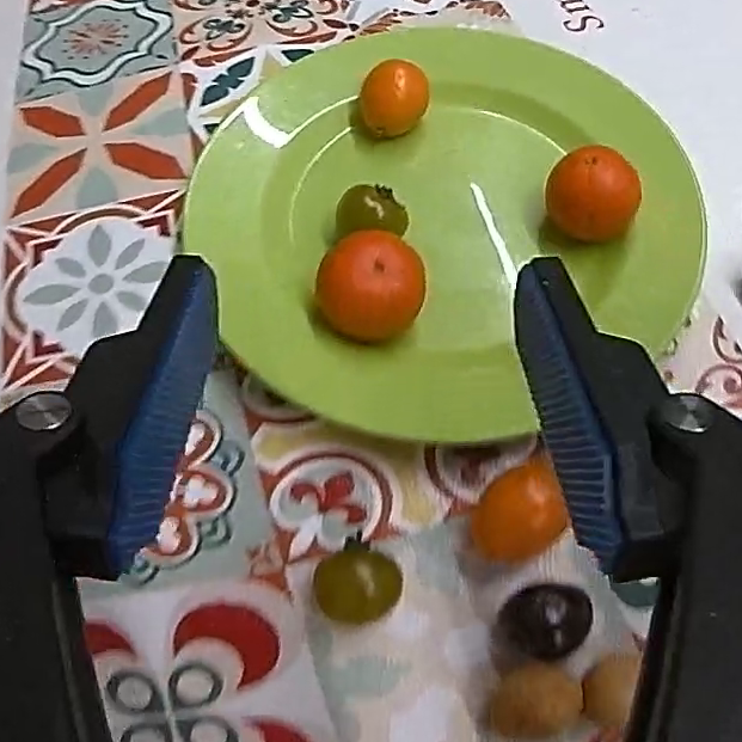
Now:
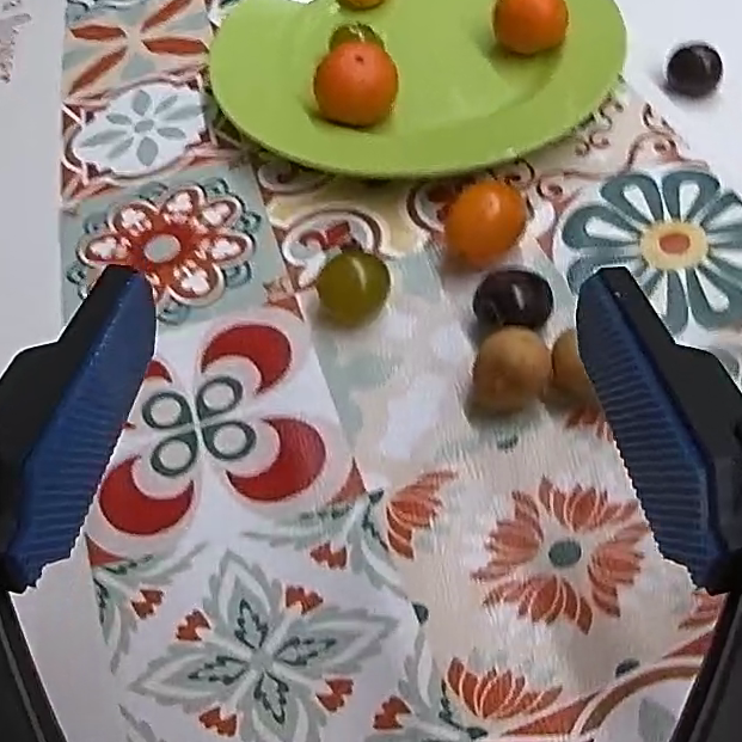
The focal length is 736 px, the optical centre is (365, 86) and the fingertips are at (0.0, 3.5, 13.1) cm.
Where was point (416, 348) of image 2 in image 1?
[426, 652]
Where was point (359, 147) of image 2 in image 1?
[370, 390]
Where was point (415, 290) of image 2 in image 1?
[429, 580]
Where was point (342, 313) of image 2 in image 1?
[342, 614]
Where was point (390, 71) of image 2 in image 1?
[415, 274]
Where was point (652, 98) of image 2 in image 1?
[726, 309]
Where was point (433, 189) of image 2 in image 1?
[459, 446]
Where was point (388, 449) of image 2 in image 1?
out of view
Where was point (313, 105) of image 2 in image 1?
[314, 301]
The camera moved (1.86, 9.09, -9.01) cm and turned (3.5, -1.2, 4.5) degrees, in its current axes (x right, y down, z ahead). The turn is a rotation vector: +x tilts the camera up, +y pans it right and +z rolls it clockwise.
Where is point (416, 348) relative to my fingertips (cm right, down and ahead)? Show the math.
Match in image 1: (426, 652)
Lens distortion: too large to triangulate
Estimated depth ≈ 26.0 cm
Right of the camera ≈ 1.9 cm
Down from the camera ≈ 9.7 cm
From the fingertips = (right, down, depth) − fingertips = (1.9, 9.7, 26.0) − (0.0, 3.5, 13.1) = (1.9, 6.2, 12.9) cm
Would the fingertips close on that exact spot? no
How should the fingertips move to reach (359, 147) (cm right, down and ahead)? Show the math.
Match in image 1: (370, 390)
Lens distortion: significant, but it mostly cancels in the depth
Without the rotation = (370, 390) rotated by (-3.5, 1.2, -4.5) degrees = (412, 442)
Disparity in y = 442 − 147 = 295 px
Pixels from centre = 442 − 86 = 356 px
Depth = (focal length × move down − pixels from centre × move ahead) / disparity = (736 × 9.09 − 356 × (-9.01)) / 295 = (6690.24 − (-3207.56)) / 295 = 9897.8 / 295 = 33.6 cm
Right of the camera = (x − centre x) × depth / focal length = (359 − 365) × 33.6 / 736 = -0.3 cm
Down from the camera = (y − centre y) × depth / focal length = (147 − 86) × 33.6 / 736 = 2.8 cm
From the fingertips = (right, down, depth) − fingertips = (-0.3, 2.8, 33.6) − (0.0, 3.5, 13.1) = (-0.3, -0.7, 20.5) cm
Would the fingertips close on that exact spot? no
